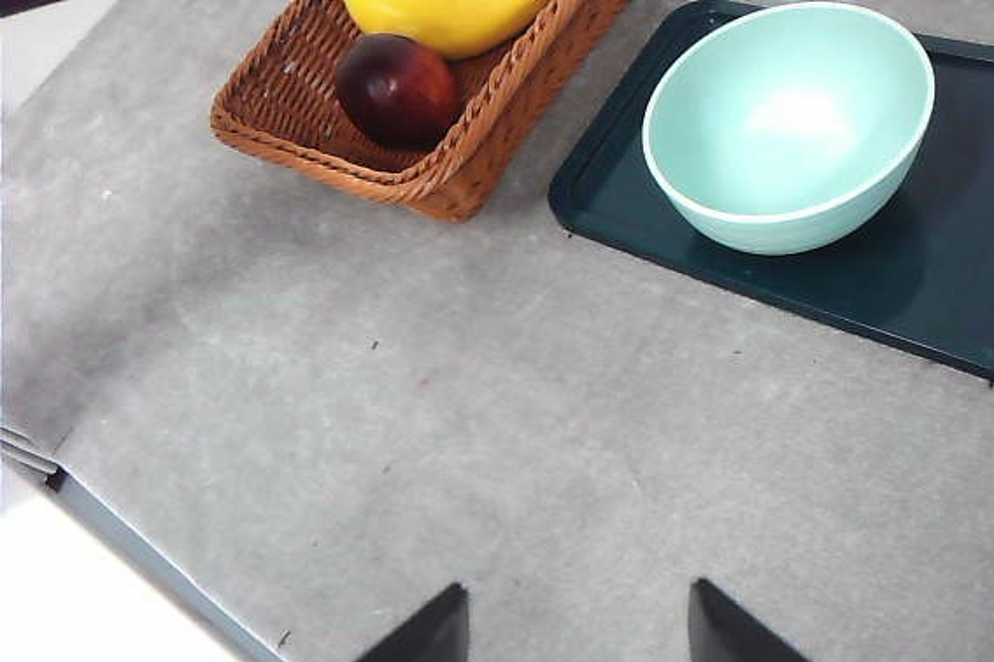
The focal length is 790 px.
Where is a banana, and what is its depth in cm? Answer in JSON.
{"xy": [458, 27], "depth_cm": 46.1}
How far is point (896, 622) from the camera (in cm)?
29.3
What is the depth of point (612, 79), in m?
0.463
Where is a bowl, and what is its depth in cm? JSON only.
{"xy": [784, 126], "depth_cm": 39.0}
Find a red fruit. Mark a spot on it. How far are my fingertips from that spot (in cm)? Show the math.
Where the fingertips would meet: pixel (581, 607), depth: about 12.3 cm
Red fruit: pixel (395, 86), depth: about 42.8 cm
Forward = object depth - fingertip depth = 42.8 - 12.3 = 30.5 cm
Right of the fingertips: about -9.8 cm
Down from the fingertips: about -20.9 cm
Total distance = sqrt(forward^2 + right^2 + down^2) = sqrt(30.5^2 + (-9.8)^2 + (-20.9)^2) = 38.3 cm
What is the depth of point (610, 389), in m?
0.374
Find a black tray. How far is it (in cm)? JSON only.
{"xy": [987, 270], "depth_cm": 33.5}
